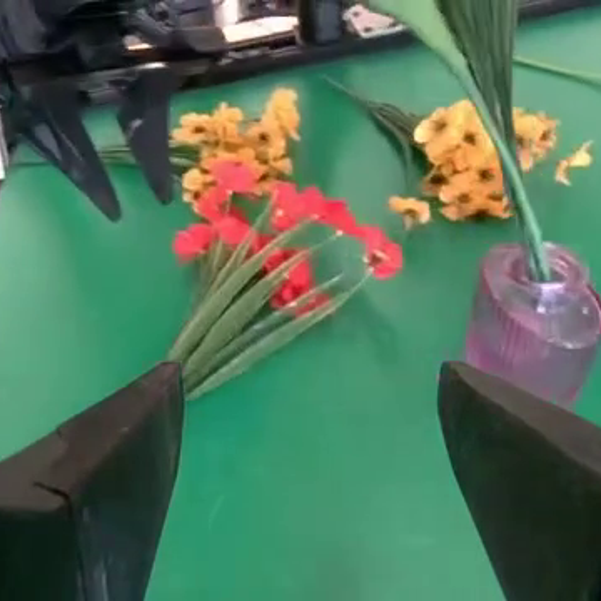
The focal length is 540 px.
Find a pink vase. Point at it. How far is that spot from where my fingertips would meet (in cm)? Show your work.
Where the fingertips would meet: at (311, 389), depth: about 10.9 cm
Pink vase: at (538, 319), depth: about 23.5 cm
Ahead = object depth - fingertip depth = 23.5 - 10.9 = 12.6 cm
Right of the fingertips: about 11.2 cm
Down from the fingertips: about -0.9 cm
Total distance = sqrt(ahead^2 + right^2 + down^2) = sqrt(12.6^2 + 11.2^2 + (-0.9)^2) = 16.9 cm
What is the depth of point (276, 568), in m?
0.25
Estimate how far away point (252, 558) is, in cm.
25.1
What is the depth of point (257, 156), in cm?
46.3
